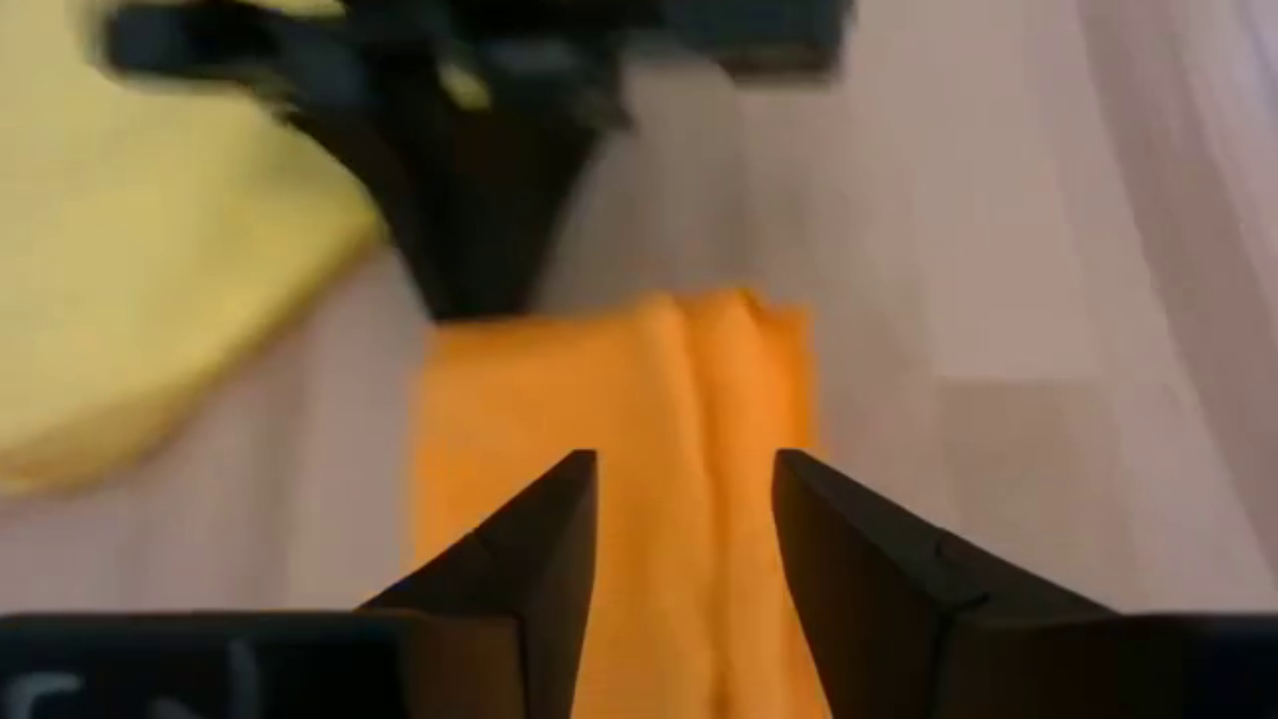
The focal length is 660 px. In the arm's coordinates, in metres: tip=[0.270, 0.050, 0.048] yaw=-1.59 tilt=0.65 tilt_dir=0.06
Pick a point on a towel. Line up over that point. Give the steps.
Towel: at (622, 460)
Spot straight below the gripper: (692, 502)
Gap right in the image ≈ -0.017 m
Gap up in the image ≈ 0.011 m
Image right, in the arm's axes = (cos(yaw), sin(yaw)) = (cos(-1.59), sin(-1.59)) = (-0.019, -1.000)
Image up, in the arm's axes = (-sin(yaw), cos(yaw)) = (1.000, -0.019)
Move = gap right * image right + gap up * image up = -0.017 * (-0.019, -1.000) + 0.011 * (1.000, -0.019) = (0.011, 0.017) m
New position = tip + move = (0.270, 0.050) + (0.011, 0.017) = (0.281, 0.067) m
Length of the move = sqrt(0.011^2 + 0.017^2) = 0.02025 m
Lined up to begin with (within 0.02 m)? 0.02025 >= 0.02, so no
